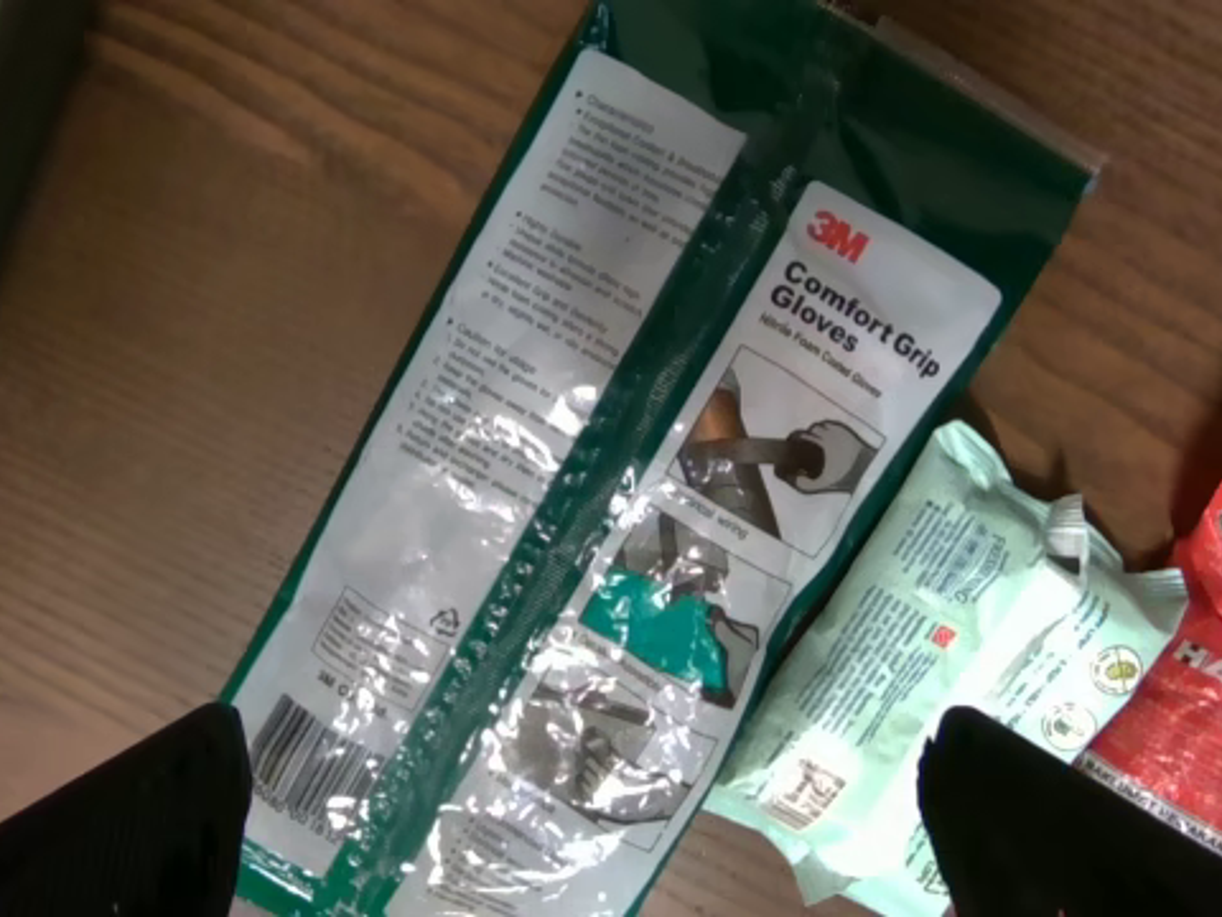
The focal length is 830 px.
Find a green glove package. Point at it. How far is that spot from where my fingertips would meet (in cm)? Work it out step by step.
Where the fingertips would meet: pixel (570, 752), depth ≈ 9.5 cm
Green glove package: pixel (767, 227), depth ≈ 21.1 cm
Ahead = object depth - fingertip depth = 21.1 - 9.5 = 11.6 cm
Right of the fingertips ≈ 4.9 cm
Down from the fingertips ≈ -9.3 cm
Total distance = sqrt(ahead^2 + right^2 + down^2) = sqrt(11.6^2 + 4.9^2 + (-9.3)^2) = 15.7 cm
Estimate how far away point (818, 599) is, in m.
0.23
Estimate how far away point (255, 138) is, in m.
0.23
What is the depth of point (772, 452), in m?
0.21
